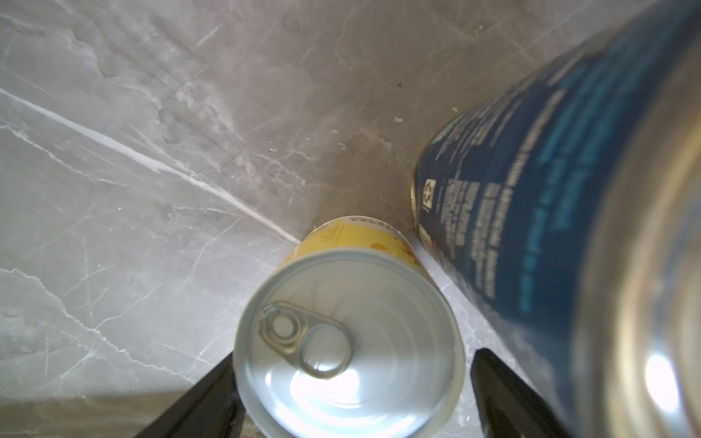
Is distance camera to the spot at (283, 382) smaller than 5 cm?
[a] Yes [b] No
b
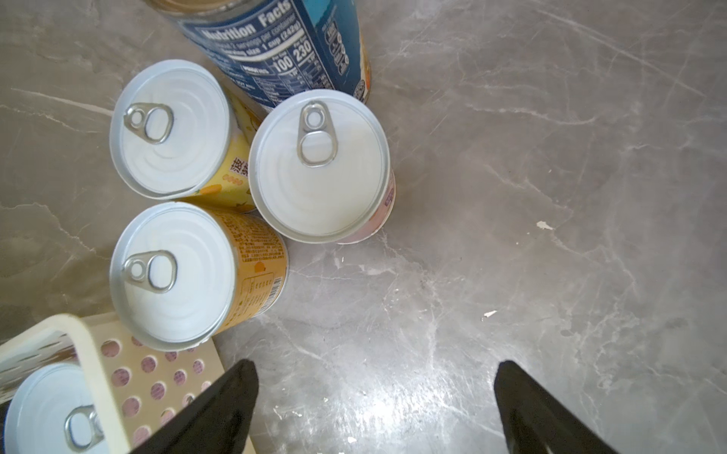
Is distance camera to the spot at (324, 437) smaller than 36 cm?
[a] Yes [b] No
a
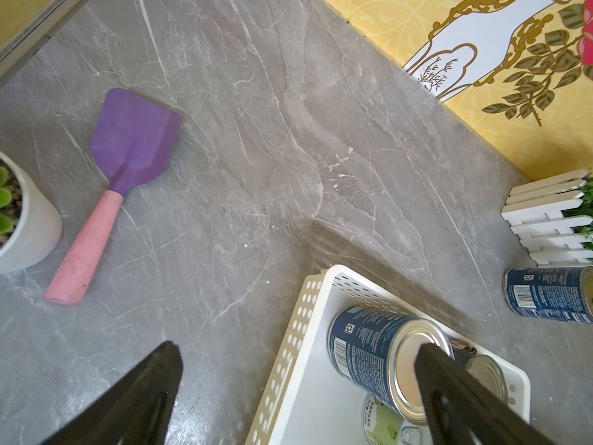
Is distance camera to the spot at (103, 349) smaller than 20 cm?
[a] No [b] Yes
a
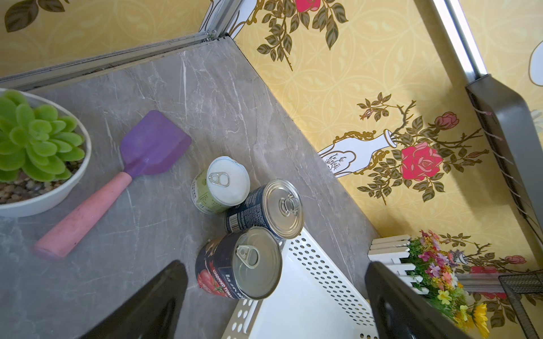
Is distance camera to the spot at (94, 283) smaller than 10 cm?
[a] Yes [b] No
b
